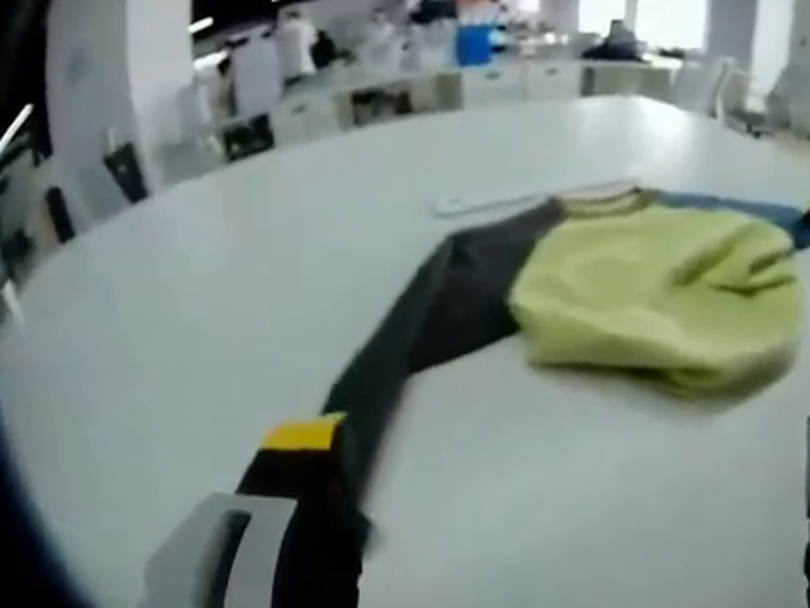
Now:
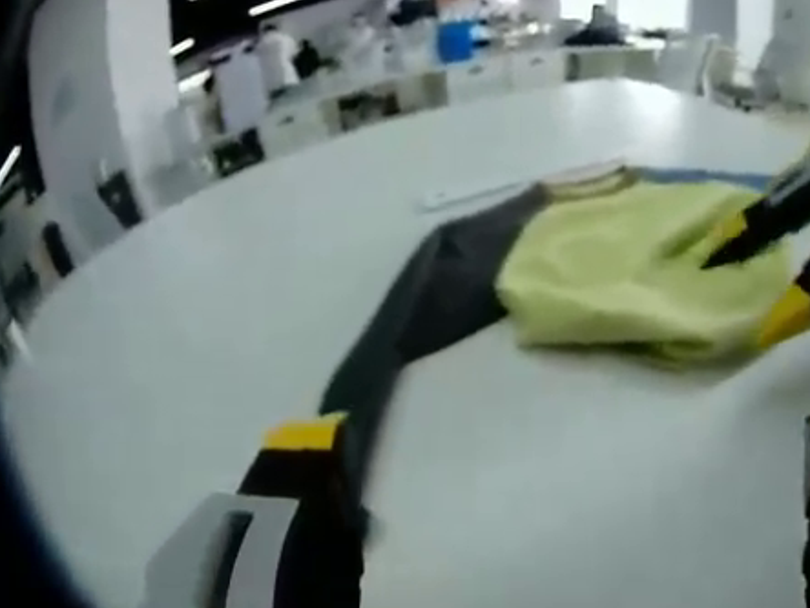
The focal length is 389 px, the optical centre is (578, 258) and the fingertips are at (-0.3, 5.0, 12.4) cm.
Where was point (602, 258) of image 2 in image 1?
[616, 280]
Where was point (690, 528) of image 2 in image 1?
[693, 550]
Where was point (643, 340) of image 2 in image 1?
[654, 366]
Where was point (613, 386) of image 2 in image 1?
[623, 409]
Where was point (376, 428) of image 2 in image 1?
[380, 435]
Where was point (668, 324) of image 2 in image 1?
[679, 351]
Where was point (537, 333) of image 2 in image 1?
[548, 351]
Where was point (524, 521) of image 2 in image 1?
[529, 536]
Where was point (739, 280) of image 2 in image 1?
[747, 312]
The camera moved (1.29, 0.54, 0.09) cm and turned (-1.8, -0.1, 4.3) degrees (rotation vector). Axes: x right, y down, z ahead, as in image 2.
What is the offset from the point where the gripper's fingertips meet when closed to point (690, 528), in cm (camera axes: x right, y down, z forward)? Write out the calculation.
Same point in image 1: (693, 550)
Lens distortion: too large to triangulate
Estimated depth ≈ 15.4 cm
Right of the camera ≈ 5.6 cm
Down from the camera ≈ 13.5 cm
From the fingertips = (right, down, depth) - fingertips = (5.6, 13.5, 15.4) - (-0.3, 5.0, 12.4) = (5.9, 8.5, 3.0) cm
Between the fingers? no
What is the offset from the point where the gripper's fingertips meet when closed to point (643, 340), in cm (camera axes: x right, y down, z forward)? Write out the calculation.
Same point in image 1: (654, 366)
Lens distortion: too large to triangulate
Estimated depth ≈ 24.1 cm
Right of the camera = (x - centre x) × depth / focal length = (643 - 578) × 24.1 / 389 = 4.0 cm
Down from the camera = (y - centre y) × depth / focal length = (340 - 258) × 24.1 / 389 = 5.1 cm
From the fingertips = (right, down, depth) - fingertips = (4.0, 5.1, 24.1) - (-0.3, 5.0, 12.4) = (4.3, 0.1, 11.7) cm
Between the fingers? no
